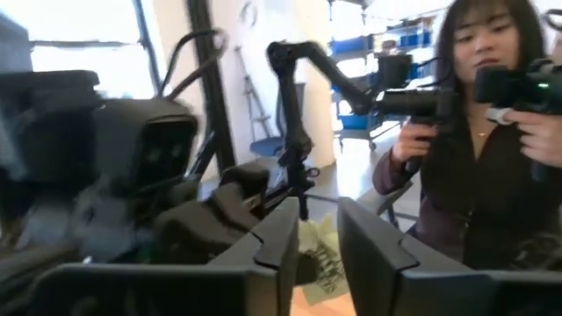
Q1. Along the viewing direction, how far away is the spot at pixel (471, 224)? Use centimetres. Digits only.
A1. 62.5

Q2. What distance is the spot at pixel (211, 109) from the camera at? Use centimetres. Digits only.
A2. 56.9

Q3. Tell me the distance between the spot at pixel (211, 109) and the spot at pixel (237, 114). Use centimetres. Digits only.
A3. 315.3

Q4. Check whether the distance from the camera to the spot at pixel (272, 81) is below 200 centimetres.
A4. no

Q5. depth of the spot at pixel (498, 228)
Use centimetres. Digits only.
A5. 59.5

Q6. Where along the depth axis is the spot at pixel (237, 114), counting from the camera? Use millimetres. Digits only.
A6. 3652

